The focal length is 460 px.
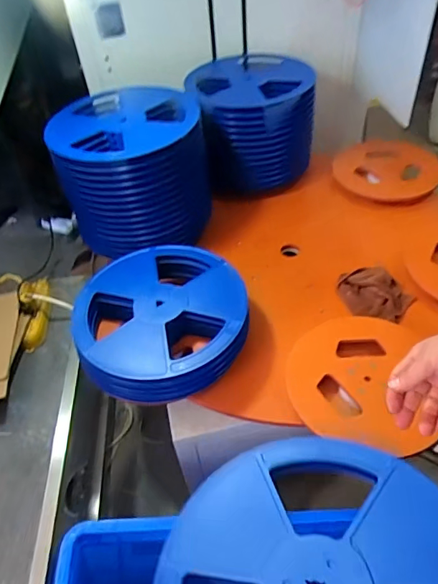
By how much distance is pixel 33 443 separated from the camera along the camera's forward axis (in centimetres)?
86.5

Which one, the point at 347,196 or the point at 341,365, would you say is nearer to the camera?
the point at 341,365

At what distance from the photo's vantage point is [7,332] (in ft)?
3.286

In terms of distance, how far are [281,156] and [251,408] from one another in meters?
0.677

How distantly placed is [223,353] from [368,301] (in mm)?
341

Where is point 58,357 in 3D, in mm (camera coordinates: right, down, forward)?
(-355, 145, 1018)

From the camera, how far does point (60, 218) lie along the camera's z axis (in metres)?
2.032

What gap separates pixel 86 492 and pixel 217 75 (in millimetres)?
1170

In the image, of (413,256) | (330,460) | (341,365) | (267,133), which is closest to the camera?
(330,460)

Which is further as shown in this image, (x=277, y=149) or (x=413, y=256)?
(x=413, y=256)

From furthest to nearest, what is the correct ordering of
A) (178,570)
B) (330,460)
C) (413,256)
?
(413,256)
(330,460)
(178,570)

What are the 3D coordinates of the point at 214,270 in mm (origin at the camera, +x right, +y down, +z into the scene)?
(-9, -43, 910)

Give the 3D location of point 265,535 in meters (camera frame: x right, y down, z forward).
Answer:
(0.049, 0.260, 0.489)

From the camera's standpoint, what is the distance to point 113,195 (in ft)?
3.132

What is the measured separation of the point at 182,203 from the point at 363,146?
0.605 metres

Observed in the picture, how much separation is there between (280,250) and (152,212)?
31.7cm

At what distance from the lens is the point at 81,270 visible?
1755 mm

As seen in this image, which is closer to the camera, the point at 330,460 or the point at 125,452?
the point at 330,460

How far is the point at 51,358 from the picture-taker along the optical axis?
1016 mm

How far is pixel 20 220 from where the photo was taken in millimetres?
2119

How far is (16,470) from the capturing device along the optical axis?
83.5 centimetres

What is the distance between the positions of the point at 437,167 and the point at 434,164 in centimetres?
1.3

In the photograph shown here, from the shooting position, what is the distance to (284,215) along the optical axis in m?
1.238
